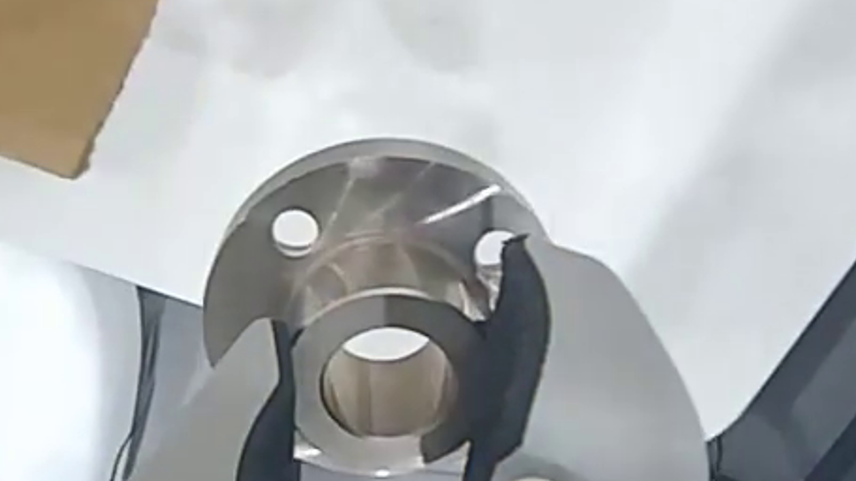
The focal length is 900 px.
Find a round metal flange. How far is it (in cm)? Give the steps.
Position in the image: (373, 245)
Opposite edges: (305, 453), (408, 142)
Size in the image = √((408 - 305)² + (453 - 142)²) = 328 px
Real size ≈ 4.7 cm
Distance from the camera = focal length · real size / size in the image = 900 · 4.7 / 328 = 12.9 cm
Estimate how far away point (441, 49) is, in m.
0.255
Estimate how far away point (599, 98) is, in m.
0.261
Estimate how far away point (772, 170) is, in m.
0.270
